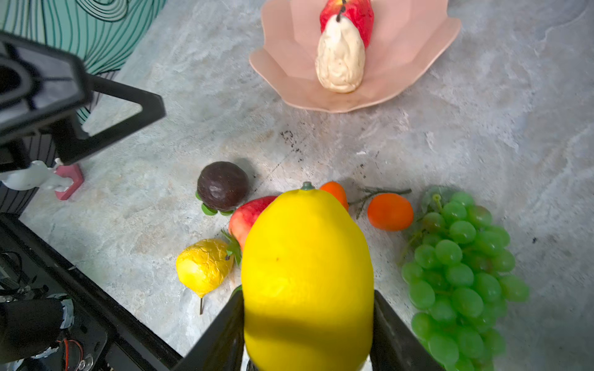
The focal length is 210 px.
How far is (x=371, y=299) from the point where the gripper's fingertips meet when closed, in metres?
0.030

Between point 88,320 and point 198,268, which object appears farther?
point 88,320

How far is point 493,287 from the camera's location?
0.154m

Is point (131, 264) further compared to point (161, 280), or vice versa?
point (131, 264)

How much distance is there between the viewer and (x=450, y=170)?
0.231m

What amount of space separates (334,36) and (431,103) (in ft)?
0.471

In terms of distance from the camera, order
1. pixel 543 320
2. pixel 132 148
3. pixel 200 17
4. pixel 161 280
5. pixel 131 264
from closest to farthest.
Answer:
pixel 543 320 < pixel 161 280 < pixel 131 264 < pixel 132 148 < pixel 200 17

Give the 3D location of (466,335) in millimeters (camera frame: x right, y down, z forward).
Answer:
(114, 102, 148)

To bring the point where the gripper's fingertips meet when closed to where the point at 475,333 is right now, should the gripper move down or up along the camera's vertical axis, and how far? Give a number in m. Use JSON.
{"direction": "down", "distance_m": 0.051}

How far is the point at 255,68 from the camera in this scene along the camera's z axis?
263mm

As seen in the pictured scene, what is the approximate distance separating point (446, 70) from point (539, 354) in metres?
0.287

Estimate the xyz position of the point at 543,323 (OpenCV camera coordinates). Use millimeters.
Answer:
(200, 111, 175)

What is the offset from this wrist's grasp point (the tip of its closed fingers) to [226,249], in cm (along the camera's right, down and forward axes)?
(-8.2, 1.5, 12.5)

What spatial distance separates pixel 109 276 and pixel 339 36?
42.6 cm

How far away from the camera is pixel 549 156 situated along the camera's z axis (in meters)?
0.212

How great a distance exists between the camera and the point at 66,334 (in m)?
0.271

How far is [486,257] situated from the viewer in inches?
6.66

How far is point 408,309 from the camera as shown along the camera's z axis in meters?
0.201

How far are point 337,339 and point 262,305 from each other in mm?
28

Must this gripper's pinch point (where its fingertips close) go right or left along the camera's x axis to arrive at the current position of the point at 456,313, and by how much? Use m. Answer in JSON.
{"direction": "right", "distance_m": 0.111}

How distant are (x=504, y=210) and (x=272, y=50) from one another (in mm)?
330

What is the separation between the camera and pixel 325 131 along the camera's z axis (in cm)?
28.8

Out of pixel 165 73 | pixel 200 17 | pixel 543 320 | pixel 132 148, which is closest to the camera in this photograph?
pixel 543 320

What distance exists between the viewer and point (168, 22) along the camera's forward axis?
1.613 feet

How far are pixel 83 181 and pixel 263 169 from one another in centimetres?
36.3

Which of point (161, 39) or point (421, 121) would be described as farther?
point (161, 39)

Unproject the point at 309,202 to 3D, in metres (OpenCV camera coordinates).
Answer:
(0.002, 0.008, 0.093)
